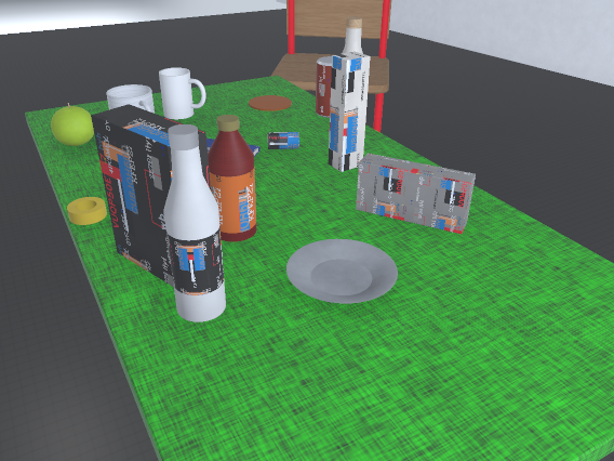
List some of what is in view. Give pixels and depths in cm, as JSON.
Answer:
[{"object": "battery", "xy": [283, 141], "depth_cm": 109.8}, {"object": "bottle", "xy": [192, 232], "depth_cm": 61.0}, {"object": "coaster", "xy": [269, 103], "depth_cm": 134.3}, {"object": "mug", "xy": [178, 93], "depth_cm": 122.7}]

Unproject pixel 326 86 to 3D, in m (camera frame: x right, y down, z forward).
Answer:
(0.044, -0.316, 1.234)

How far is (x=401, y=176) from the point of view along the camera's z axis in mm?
850

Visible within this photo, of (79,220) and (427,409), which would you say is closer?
(427,409)

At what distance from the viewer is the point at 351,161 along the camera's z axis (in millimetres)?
1036

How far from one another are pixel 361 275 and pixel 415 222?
17.2 centimetres

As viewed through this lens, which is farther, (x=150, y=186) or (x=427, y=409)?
(x=150, y=186)

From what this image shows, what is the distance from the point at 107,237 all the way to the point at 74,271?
1083mm

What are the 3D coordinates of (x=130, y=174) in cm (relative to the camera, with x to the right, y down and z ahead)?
(-21.6, -6.8, 68.8)

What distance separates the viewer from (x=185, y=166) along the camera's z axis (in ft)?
1.918

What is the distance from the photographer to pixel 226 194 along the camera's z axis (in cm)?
78.6

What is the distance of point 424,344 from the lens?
646 millimetres

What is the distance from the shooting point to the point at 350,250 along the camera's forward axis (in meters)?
0.791

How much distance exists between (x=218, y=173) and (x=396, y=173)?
267mm

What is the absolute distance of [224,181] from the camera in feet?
2.544

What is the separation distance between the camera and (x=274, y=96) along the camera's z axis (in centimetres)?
138.4

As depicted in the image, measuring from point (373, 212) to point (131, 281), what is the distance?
0.385 metres

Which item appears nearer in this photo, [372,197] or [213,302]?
[213,302]
